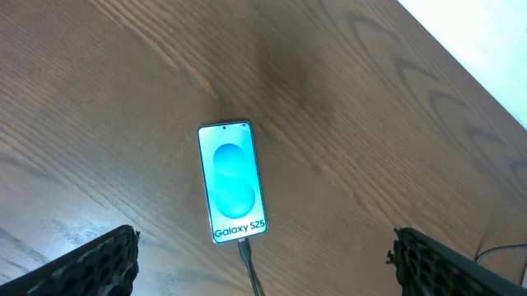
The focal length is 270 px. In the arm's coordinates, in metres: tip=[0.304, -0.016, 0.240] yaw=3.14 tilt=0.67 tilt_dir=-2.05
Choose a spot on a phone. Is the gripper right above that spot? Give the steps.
Phone: at (227, 151)
Going straight down, the gripper lands at: (193, 199)
Gap right in the picture: about 0.038 m
Gap up in the picture: about 0.060 m
Picture right, in the arm's axes = (cos(yaw), sin(yaw)) = (cos(3.14), sin(3.14)) = (-1.000, 0.002)
Picture up, in the arm's axes = (-sin(yaw), cos(yaw)) = (-0.002, -1.000)
Move = gap right * picture right + gap up * picture up = 0.038 * (-1.000, 0.002) + 0.060 * (-0.002, -1.000) = (-0.038, -0.060) m
Goal = tip + move = (0.304, -0.016) + (-0.038, -0.060) = (0.266, -0.076) m
Length of the move = sqrt((-0.038)^2 + (-0.060)^2) = 0.071 m
Lined up (within 0.02 m)? 0.071 >= 0.02, so no
